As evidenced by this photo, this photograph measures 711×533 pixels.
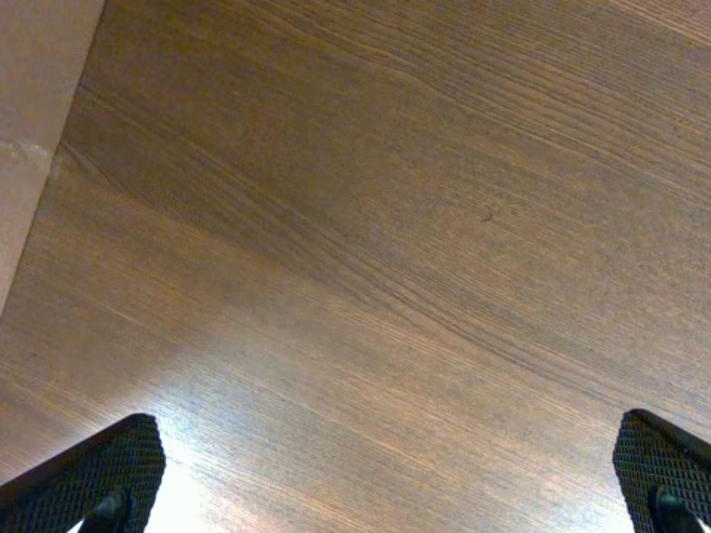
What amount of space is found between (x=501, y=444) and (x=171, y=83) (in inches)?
15.57

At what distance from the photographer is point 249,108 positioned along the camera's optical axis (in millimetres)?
393

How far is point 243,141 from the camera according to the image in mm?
396

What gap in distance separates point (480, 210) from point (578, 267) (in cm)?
8.5

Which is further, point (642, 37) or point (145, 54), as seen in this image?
point (145, 54)

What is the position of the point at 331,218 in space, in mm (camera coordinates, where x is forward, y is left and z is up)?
(386, 19, 38)

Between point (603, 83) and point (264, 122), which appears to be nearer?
point (603, 83)

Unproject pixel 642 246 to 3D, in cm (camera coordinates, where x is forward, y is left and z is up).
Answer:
(34.0, -21.3, 1.5)

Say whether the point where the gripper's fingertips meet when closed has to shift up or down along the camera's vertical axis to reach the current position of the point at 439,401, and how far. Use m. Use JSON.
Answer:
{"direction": "down", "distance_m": 0.074}

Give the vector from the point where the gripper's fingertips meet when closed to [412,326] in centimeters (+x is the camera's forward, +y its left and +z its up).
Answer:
(28.4, -3.9, -1.4)

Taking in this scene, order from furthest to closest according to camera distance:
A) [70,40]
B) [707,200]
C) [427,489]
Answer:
1. [70,40]
2. [427,489]
3. [707,200]

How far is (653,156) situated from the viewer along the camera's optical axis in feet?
1.097

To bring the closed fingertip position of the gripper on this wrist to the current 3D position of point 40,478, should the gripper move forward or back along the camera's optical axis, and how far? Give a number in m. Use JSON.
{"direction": "back", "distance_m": 0.025}

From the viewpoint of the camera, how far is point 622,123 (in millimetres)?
337

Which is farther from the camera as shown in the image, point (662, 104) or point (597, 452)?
point (597, 452)

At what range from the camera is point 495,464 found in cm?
37.3

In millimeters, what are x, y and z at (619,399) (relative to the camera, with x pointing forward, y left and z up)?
(351, -202, -101)

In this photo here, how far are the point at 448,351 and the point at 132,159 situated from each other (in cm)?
30.5

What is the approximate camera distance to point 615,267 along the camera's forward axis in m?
0.345

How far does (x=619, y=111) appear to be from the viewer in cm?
33.7

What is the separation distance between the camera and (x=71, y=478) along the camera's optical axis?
0.073 metres

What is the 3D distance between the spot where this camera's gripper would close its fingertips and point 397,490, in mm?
333

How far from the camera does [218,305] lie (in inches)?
16.14

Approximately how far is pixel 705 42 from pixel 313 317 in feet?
1.167

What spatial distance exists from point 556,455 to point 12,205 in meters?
0.504

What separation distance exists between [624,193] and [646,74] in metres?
0.086

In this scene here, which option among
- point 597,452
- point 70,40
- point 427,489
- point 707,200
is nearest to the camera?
point 707,200
